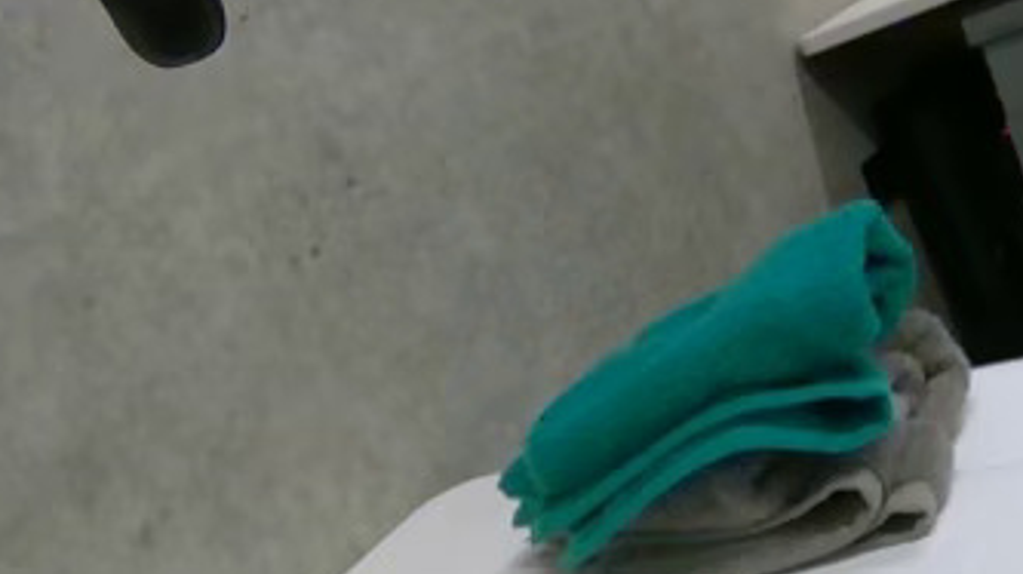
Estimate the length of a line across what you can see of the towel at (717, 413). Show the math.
True size ≈ 23.4 cm
Edge pixels: (535, 535), (913, 283)
Size in pixels = √((913 − 535)² + (535 − 283)²) = 454 px
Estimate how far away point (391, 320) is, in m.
0.95
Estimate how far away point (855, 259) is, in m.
0.56
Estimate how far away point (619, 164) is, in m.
1.27
